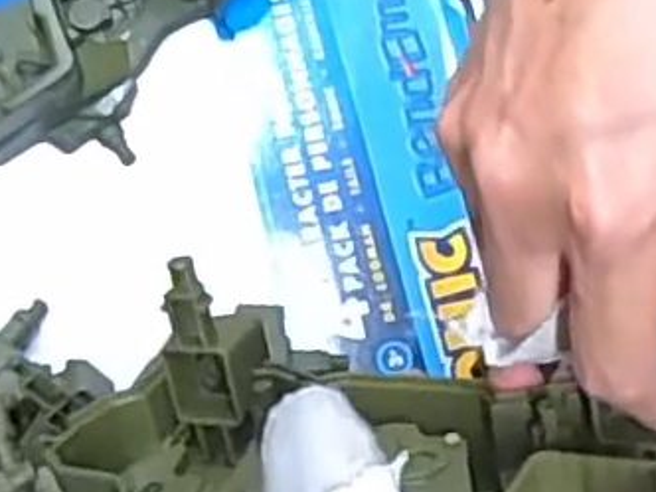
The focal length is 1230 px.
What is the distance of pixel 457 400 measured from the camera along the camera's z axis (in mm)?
301

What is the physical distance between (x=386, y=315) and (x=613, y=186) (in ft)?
0.869

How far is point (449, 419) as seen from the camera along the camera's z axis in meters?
0.302

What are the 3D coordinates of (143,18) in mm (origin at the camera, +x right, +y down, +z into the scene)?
(-76, -94, 499)

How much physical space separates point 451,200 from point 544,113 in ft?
0.863

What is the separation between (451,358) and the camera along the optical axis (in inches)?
18.82

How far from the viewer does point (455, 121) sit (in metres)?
0.248

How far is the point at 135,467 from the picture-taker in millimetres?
329

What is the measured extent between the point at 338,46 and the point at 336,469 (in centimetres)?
28.8

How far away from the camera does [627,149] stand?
0.222 metres

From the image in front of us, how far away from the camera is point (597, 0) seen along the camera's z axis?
0.228m

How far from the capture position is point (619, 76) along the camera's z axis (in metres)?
0.223

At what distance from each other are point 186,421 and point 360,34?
22.9 centimetres

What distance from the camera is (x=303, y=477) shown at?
0.827ft

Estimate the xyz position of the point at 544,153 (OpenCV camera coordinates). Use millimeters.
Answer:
(40, -17, 228)

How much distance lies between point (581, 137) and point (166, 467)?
6.23 inches

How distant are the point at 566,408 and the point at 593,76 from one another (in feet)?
0.299

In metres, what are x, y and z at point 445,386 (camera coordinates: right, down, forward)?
(0.029, 0.034, 0.302)
